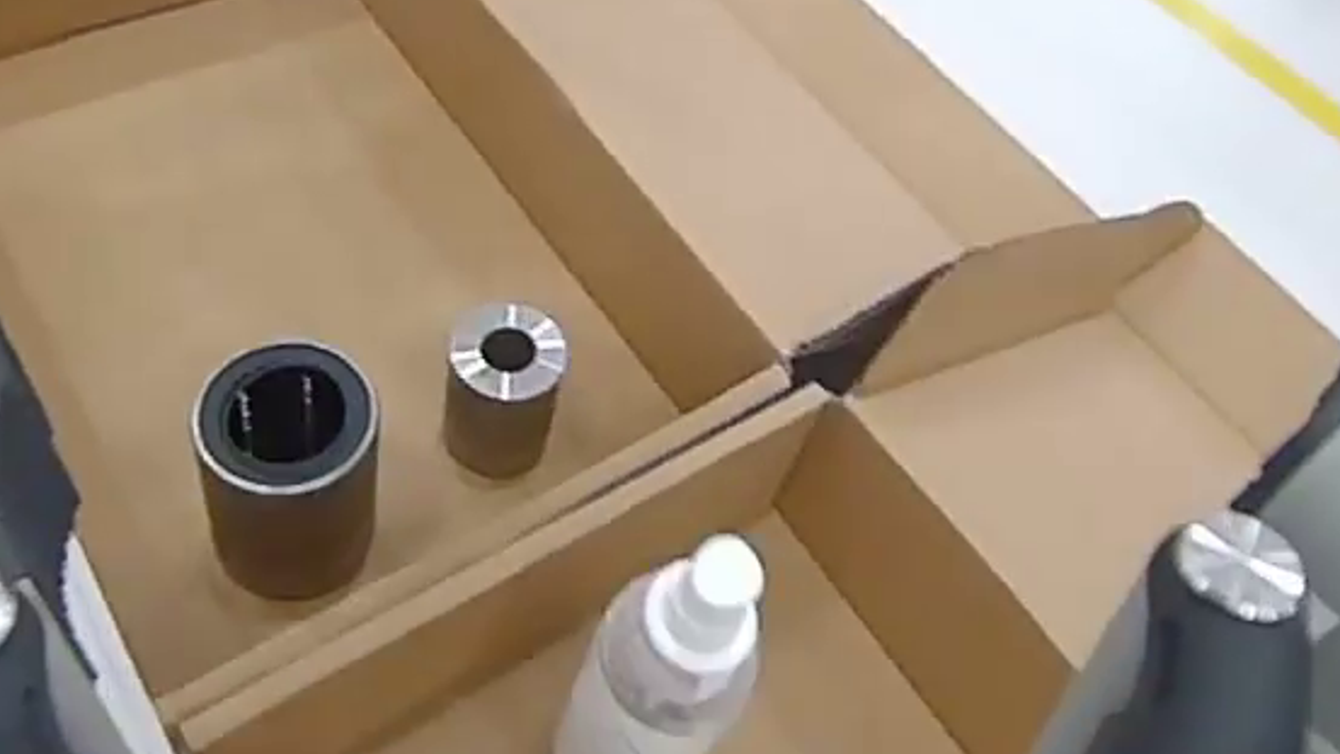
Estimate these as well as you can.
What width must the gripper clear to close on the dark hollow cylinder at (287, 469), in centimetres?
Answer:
4.8
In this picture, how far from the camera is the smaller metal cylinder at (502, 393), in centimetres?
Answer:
36.8
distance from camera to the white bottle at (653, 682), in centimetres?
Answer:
26.7
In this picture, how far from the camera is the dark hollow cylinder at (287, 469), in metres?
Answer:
0.317
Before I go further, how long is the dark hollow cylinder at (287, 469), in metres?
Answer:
0.081
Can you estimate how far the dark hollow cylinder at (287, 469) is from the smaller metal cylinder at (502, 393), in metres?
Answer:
0.074
